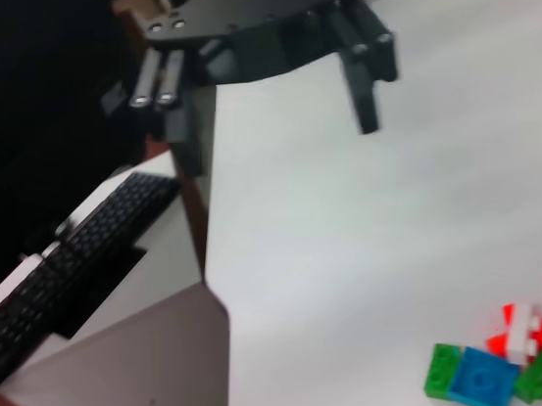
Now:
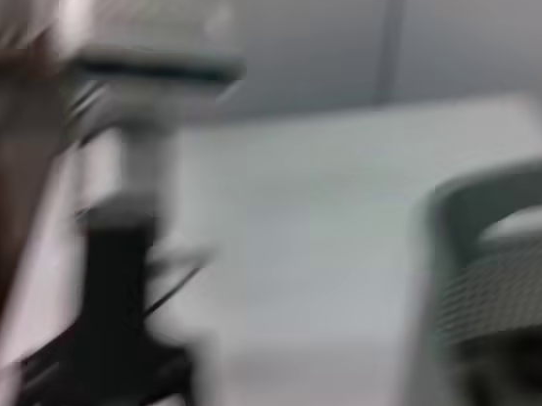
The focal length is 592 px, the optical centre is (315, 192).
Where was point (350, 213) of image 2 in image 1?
[471, 60]
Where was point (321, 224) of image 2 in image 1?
[444, 77]
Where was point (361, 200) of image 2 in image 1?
[480, 46]
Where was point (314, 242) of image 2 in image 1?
[439, 93]
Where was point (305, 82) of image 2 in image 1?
out of view
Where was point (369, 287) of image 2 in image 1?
[504, 113]
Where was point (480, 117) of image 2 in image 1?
out of view
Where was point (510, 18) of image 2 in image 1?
out of view
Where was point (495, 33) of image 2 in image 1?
out of view
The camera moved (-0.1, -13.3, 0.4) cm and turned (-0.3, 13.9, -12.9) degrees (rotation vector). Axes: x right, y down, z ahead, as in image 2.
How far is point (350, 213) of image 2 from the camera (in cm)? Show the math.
Match in image 1: (471, 60)
Lens distortion: small
Without the rotation = (471, 60) rotated by (0.3, -13.9, 12.9) degrees = (350, 83)
Shift in y = 83 - 213 = -130 px
Pixels from centre = 83 - 192 = -109 px
Depth = (focal length × move down - pixels from centre × move ahead) / shift = (592 × (-13.3) - (-109) × 0.4) / (-130) = (-7873.6 - (-43.6)) / (-130) = -7830 / (-130) = 60.2 cm
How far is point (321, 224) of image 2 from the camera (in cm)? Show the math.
Match in image 1: (444, 77)
Lens distortion: small
Without the rotation = (444, 77) rotated by (0.3, -13.9, 12.9) degrees = (322, 92)
Shift in y = 92 - 224 = -132 px
Pixels from centre = 92 - 192 = -100 px
Depth = (focal length × move down - pixels from centre × move ahead) / shift = (592 × (-13.3) - (-100) × 0.4) / (-132) = (-7873.6 - (-40)) / (-132) = -7833.6 / (-132) = 59.3 cm
